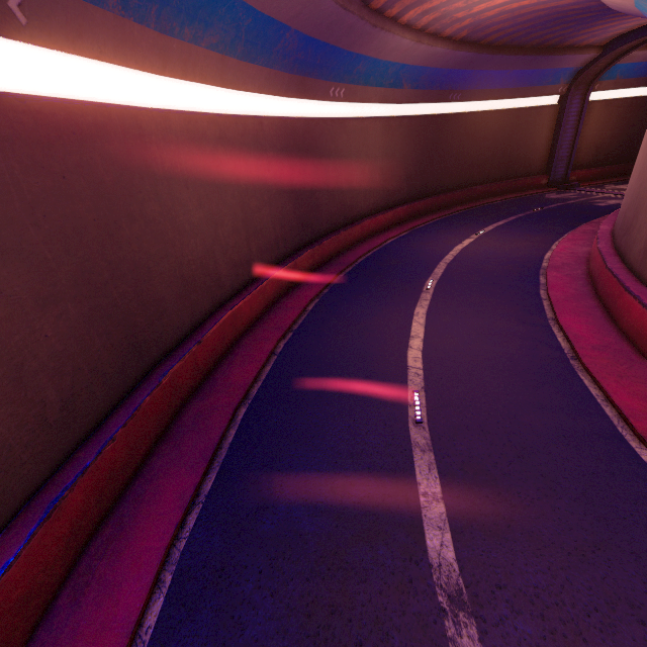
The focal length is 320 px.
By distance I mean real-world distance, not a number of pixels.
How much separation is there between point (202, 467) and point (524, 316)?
1212cm

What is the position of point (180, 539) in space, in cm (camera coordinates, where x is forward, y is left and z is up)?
(633, 280, -422)

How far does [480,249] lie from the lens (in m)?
19.8

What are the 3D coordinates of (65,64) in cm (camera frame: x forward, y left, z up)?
(679, 542, 544)

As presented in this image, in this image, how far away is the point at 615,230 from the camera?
14.9 meters

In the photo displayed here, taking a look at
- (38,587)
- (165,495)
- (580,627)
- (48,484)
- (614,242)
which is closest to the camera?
(580,627)

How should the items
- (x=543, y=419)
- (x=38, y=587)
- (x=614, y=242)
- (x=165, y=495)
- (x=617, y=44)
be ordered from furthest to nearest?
(x=617, y=44) > (x=614, y=242) > (x=543, y=419) > (x=165, y=495) > (x=38, y=587)

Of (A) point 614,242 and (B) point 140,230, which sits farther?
(A) point 614,242

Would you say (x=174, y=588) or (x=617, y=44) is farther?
(x=617, y=44)

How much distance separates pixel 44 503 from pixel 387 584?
20.0 ft

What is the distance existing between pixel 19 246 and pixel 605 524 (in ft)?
38.1

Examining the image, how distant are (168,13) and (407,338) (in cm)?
1147

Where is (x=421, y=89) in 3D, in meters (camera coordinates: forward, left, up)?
(23.80, -7.18, 17.22)

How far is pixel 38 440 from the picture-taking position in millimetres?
5984

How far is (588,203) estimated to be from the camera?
2738 centimetres

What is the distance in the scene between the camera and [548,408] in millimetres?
8328

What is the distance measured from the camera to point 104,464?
6.73 metres

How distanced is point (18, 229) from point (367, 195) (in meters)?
21.4

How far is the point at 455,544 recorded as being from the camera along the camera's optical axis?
580 cm

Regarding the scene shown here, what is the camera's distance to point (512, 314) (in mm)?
12602

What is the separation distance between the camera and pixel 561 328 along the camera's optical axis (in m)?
11.4

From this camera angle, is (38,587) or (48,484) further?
(48,484)

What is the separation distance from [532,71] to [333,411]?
117 feet
